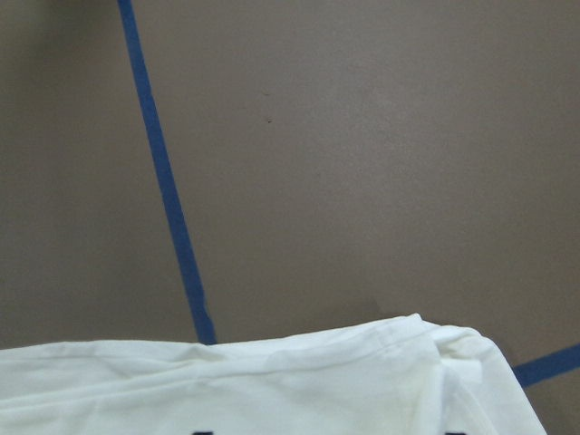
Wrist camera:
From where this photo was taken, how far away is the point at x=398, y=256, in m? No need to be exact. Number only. 0.23
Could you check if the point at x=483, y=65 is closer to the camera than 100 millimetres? Nope
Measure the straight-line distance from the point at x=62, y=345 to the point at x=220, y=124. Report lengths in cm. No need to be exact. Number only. 16
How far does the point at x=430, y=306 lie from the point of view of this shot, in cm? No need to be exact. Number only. 22
